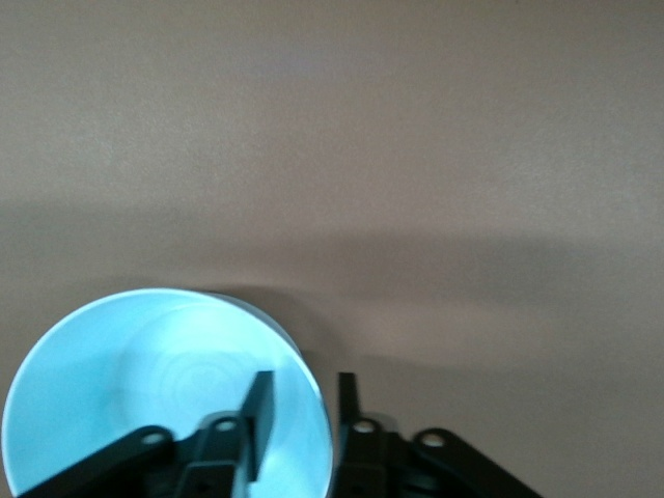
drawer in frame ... no
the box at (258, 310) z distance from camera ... box not found
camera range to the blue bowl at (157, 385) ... 7.1 inches
